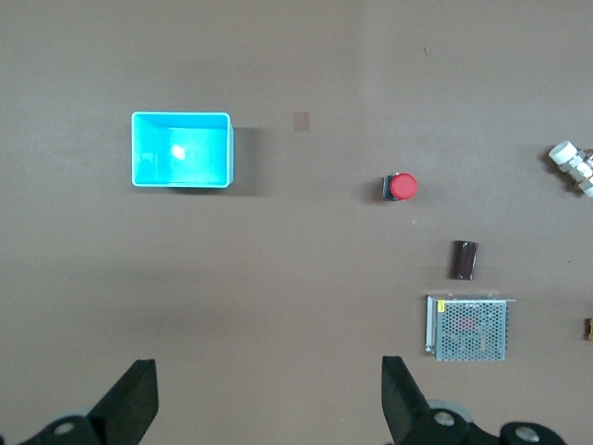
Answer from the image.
Along the viewing direction, how far away is the surface at (x=295, y=36)? Report lengths in inches.
Answer:
Its depth is about 24.0 inches.
Kindly provide the distance between the surface at (x=263, y=200) and the surface at (x=559, y=201). Report lengths in inches.
Answer:
Roughly 19.1 inches in a straight line.
How far off is the surface at (x=85, y=262) from whoever took this picture? Report lengths in inches.
Answer:
It's 25.0 inches away.
Camera-to-surface at (x=212, y=138) range? Report lengths in inches.
Answer:
Approximately 24.5 inches.
How distant is the surface at (x=295, y=36) from the surface at (x=212, y=138)? Report lengths in inches.
Answer:
Looks like 8.3 inches.
Estimate, in the real 3D scene, the distance from the surface at (x=544, y=377) to the surface at (x=85, y=262). Report lengths in inches.
Answer:
They're about 31.4 inches apart.
From the camera, how far is the surface at (x=263, y=200)? Report lengths in inches.
Answer:
Its depth is about 24.7 inches.
